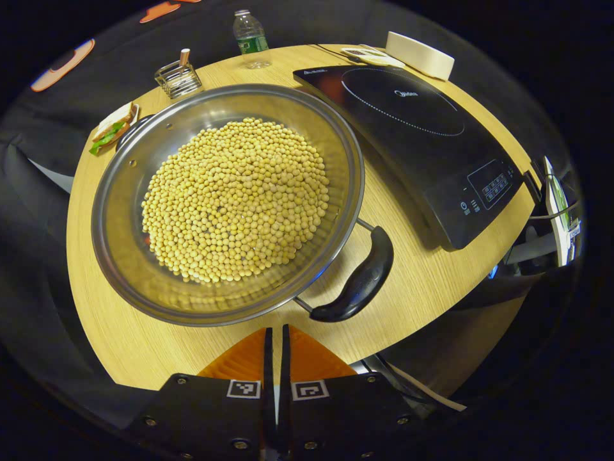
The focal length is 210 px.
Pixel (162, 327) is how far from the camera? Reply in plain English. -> Pixel (162, 327) sits 14.7 cm from the camera.
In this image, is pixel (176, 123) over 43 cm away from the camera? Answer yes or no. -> no
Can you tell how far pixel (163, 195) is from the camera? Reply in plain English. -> Relative to the camera, pixel (163, 195) sits at a depth of 17.3 cm.
